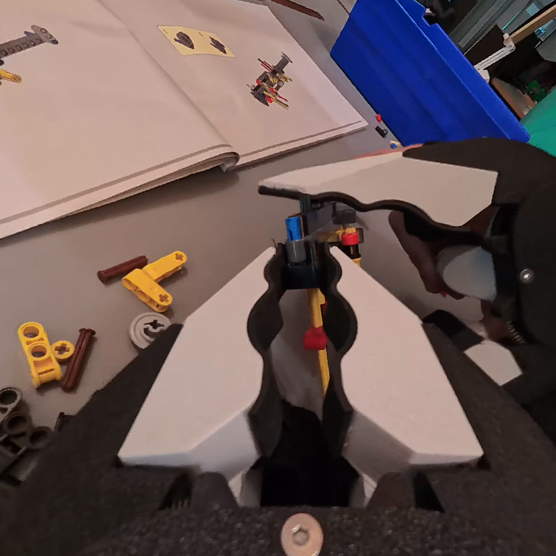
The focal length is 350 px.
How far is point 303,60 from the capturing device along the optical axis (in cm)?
43.7

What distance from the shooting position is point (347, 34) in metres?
0.487

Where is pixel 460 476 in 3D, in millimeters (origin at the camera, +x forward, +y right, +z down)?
(57, 32, 35)

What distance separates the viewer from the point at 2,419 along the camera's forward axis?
0.391 ft

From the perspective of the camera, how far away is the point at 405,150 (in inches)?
5.71

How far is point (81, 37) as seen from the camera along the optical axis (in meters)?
0.232

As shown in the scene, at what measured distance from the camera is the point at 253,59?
1.195 feet

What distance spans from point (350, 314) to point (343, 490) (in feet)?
0.407

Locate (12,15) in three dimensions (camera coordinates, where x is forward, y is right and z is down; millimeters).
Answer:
(216, -143, -144)

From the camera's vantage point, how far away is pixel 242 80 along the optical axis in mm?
327

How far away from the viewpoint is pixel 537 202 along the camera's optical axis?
0.137 metres

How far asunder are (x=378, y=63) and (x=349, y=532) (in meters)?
0.546

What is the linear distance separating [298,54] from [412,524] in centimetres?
49.5

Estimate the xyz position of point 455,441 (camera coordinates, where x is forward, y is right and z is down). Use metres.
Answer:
(0.062, 0.034, 0.031)

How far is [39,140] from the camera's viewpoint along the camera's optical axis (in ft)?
0.604
